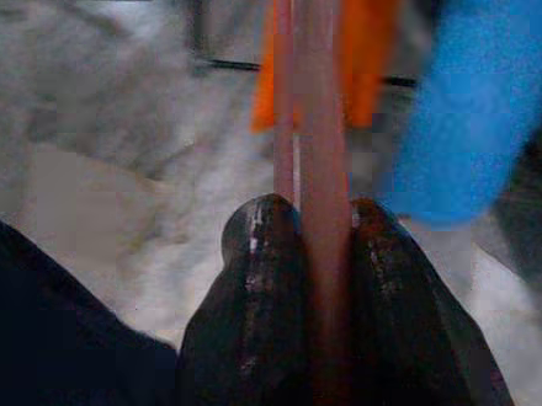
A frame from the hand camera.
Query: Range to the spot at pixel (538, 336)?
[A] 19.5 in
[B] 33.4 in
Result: B
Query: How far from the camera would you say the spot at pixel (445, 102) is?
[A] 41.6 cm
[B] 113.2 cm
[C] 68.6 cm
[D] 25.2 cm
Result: C
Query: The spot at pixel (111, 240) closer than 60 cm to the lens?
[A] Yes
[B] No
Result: B
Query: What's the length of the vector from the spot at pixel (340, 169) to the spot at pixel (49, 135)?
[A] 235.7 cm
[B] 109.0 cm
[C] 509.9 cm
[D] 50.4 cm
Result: B
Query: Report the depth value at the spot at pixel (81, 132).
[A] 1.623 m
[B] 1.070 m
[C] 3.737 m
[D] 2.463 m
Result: B
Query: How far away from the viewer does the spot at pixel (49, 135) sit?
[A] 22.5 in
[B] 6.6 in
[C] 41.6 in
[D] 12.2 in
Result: C
